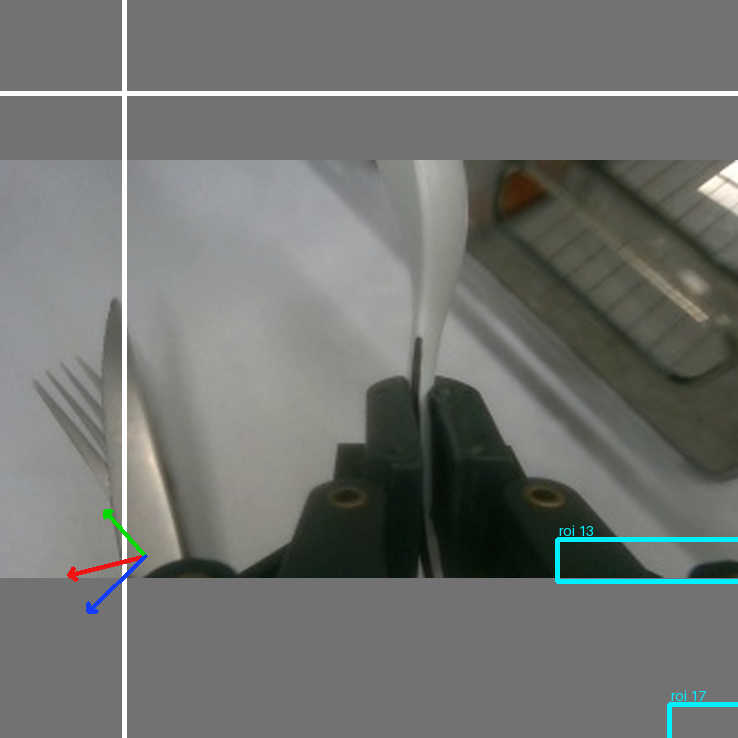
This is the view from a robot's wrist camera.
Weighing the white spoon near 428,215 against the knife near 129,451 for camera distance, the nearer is the white spoon.
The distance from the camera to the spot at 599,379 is 17.8 cm.
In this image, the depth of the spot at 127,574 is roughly 15.5 cm.
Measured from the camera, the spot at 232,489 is 17.4 cm away.
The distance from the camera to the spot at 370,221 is 21.3 cm.
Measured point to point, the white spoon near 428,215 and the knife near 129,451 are 12.9 cm apart.
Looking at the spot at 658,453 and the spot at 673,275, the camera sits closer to the spot at 673,275.
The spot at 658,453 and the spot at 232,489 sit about 15.0 cm from each other.
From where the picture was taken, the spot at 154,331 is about 20.0 cm away.
